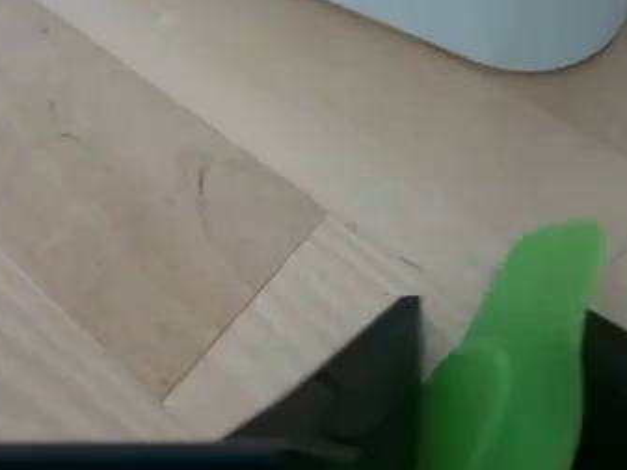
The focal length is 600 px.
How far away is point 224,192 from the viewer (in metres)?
0.126

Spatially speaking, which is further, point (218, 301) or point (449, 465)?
point (218, 301)

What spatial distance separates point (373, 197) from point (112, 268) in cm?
5.2

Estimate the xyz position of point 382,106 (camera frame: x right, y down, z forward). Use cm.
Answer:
(1.5, -2.7, 12.7)

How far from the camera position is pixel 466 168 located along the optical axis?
0.387ft

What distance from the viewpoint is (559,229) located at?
0.108 metres

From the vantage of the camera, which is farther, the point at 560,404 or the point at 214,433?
the point at 214,433

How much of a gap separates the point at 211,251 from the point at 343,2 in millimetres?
64

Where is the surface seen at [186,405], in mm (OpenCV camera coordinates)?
(-21, 30, 112)

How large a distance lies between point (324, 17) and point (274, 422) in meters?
0.102

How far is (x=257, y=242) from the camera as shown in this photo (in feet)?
0.396

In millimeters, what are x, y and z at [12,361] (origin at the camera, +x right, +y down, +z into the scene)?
(-54, 23, 122)

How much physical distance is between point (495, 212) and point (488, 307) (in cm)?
2.1

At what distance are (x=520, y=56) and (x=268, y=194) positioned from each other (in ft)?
0.196

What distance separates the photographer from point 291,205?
12.2 cm

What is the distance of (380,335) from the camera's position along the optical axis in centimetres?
8.7

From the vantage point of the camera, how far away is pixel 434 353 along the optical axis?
10.5 centimetres

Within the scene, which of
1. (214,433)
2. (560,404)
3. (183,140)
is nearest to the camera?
(560,404)

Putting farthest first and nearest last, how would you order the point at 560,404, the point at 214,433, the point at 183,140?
the point at 183,140
the point at 214,433
the point at 560,404

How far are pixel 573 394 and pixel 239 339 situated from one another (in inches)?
2.34

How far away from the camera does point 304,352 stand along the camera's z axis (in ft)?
0.363

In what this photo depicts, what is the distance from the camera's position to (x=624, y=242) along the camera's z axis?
0.106 meters

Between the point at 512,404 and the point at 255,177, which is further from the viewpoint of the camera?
the point at 255,177
